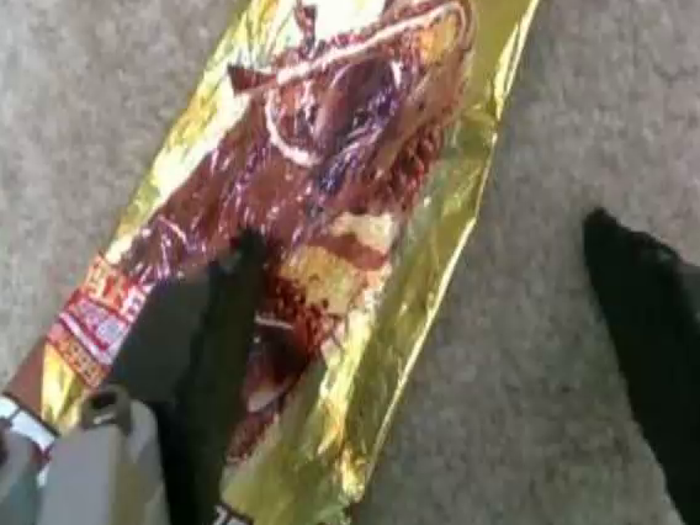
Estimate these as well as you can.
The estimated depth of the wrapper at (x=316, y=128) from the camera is 13 cm.
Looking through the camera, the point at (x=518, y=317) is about 12 cm away.
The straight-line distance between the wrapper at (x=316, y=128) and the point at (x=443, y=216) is 3 cm.
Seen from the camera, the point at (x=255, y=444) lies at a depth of 12 cm.
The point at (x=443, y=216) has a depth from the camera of 12 cm.
